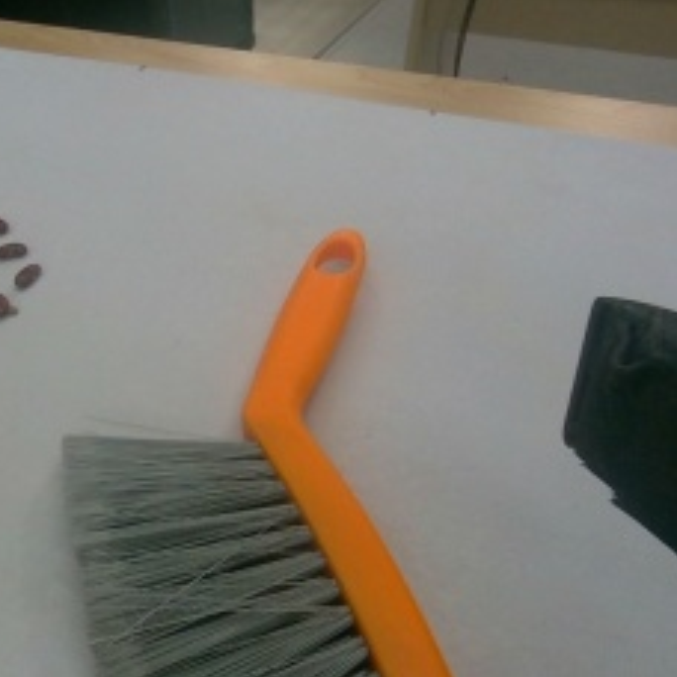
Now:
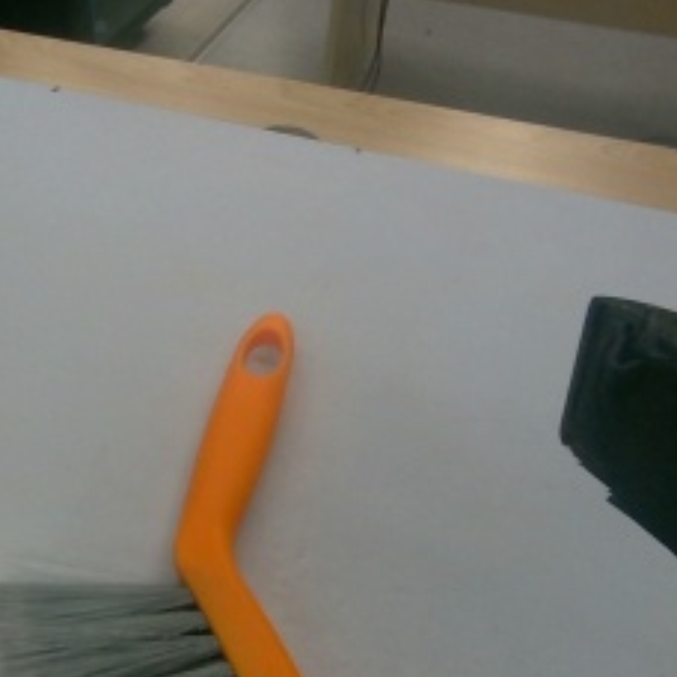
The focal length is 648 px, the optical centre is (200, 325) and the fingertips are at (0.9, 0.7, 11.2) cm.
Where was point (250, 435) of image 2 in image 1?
[322, 319]
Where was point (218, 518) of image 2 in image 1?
[288, 385]
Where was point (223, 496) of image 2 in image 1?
[294, 368]
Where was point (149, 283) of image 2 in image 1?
[225, 210]
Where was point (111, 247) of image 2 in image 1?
[188, 184]
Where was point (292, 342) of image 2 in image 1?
[364, 251]
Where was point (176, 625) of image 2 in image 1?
[242, 470]
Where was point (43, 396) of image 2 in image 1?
[120, 295]
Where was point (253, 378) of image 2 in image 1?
[326, 277]
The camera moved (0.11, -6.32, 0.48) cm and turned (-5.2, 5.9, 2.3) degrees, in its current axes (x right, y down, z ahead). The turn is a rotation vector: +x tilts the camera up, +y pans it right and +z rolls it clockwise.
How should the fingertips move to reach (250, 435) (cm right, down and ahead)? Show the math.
Same point in image 1: (322, 319)
Lens distortion: small
Corrected for the turn = (322, 319) rotated by (5.2, -5.9, -2.3) degrees = (253, 257)
Shift in y = 257 - 435 = -178 px
Pixels from centre = 257 - 325 = -68 px
Depth = (focal length * move down - pixels from centre * move ahead) / shift = (648 * (-6.32) - (-68) * 0.48) / (-178) = (-4095.36 - (-32.64)) / (-178) = -4062.72 / (-178) = 22.8 cm
Right of the camera = (x - centre x) * depth / focal length = (250 - 200) * 22.8 / 648 = 1.8 cm
Down from the camera = (y - centre y) * depth / focal length = (435 - 325) * 22.8 / 648 = 3.9 cm
From the fingertips = (right, down, depth) - fingertips = (1.8, 3.9, 22.8) - (0.9, 0.7, 11.2) = (0.9, 3.2, 11.6) cm
Would closing now pinch that exact spot? no
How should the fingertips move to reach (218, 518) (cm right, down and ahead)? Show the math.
Same point in image 1: (288, 385)
Lens distortion: small
Corrected for the turn = (288, 385) rotated by (5.2, -5.9, -2.3) degrees = (222, 324)
Shift in y = 324 - 518 = -194 px
Pixels from centre = 324 - 325 = -1 px
Depth = (focal length * move down - pixels from centre * move ahead) / shift = (648 * (-6.32) - (-1) * 0.48) / (-194) = (-4095.36 - (-0.48)) / (-194) = -4094.88 / (-194) = 21.1 cm
Right of the camera = (x - centre x) * depth / focal length = (218 - 200) * 21.1 / 648 = 0.6 cm
Down from the camera = (y - centre y) * depth / focal length = (518 - 325) * 21.1 / 648 = 6.3 cm
From the fingertips = (right, down, depth) - fingertips = (0.6, 6.3, 21.1) - (0.9, 0.7, 11.2) = (-0.3, 5.6, 9.9) cm
Would closing now pinch that exact spot? no
